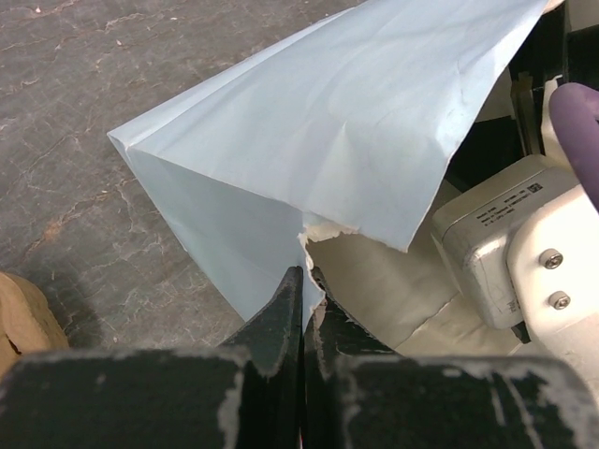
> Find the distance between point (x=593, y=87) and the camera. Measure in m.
From the lens, point (x=593, y=87) is about 0.144 meters away.
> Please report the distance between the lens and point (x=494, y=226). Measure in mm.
The range from the camera to point (x=494, y=226) is 111 millimeters.
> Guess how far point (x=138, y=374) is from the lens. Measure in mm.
Measured from the camera, point (x=138, y=374) is 33 millimeters away.
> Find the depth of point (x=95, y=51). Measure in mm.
The distance from the camera to point (x=95, y=51) is 385 millimeters.
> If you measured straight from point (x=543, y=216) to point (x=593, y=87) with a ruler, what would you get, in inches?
The estimated distance from point (x=593, y=87) to point (x=543, y=216) is 3.0 inches.
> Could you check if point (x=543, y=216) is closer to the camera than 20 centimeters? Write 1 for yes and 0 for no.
1
